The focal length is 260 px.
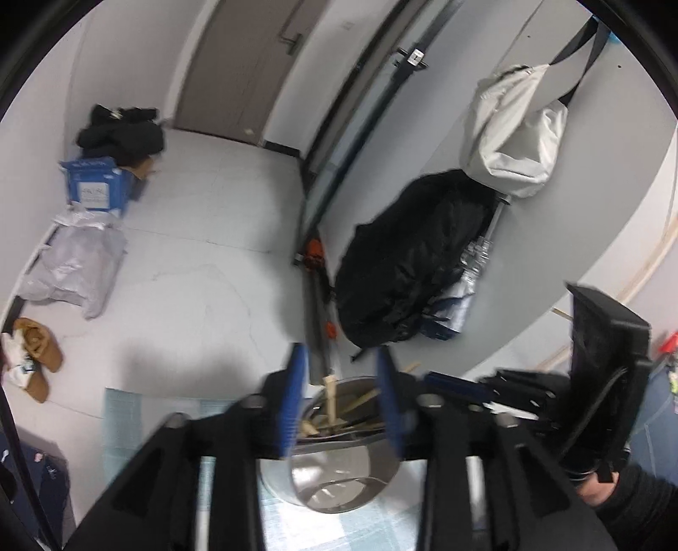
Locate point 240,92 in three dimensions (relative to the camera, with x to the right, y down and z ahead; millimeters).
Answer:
(-770, -1547, 1511)

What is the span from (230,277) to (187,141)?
1387 millimetres

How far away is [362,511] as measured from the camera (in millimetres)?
251

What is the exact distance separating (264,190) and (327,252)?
2.231ft

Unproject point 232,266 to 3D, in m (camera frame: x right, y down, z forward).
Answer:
(-0.422, -0.093, 0.969)

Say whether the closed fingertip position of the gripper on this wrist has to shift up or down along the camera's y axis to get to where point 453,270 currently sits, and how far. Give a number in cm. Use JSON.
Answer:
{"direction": "up", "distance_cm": 7.2}

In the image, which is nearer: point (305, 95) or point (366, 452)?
point (366, 452)

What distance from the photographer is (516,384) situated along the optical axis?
157 millimetres

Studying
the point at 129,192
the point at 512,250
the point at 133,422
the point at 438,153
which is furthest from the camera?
the point at 129,192

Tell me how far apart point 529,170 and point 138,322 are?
1.019 metres

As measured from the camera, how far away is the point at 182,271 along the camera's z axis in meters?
0.832

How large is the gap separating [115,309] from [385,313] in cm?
80.3

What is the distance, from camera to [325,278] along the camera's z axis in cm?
109.2

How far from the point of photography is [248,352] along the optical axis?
778 millimetres

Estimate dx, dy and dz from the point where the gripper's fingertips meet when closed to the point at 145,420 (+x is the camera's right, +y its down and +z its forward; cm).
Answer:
(-21.8, 11.2, 7.6)

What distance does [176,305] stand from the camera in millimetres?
741

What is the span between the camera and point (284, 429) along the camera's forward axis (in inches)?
3.07

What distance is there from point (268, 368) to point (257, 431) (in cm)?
75.5

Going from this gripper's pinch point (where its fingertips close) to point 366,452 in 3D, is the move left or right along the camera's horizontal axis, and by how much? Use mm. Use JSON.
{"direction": "right", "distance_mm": 26}

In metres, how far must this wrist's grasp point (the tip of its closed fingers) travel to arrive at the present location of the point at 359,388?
0.075

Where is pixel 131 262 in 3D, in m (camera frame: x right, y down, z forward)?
(-0.756, -0.102, 0.727)

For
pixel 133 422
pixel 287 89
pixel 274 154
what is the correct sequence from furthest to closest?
pixel 274 154
pixel 287 89
pixel 133 422

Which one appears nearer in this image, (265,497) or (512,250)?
(265,497)

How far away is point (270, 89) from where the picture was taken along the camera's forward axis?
1554 millimetres

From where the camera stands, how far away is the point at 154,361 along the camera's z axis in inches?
23.11

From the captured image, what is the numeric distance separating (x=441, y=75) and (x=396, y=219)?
0.570m

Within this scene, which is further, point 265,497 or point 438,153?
point 438,153
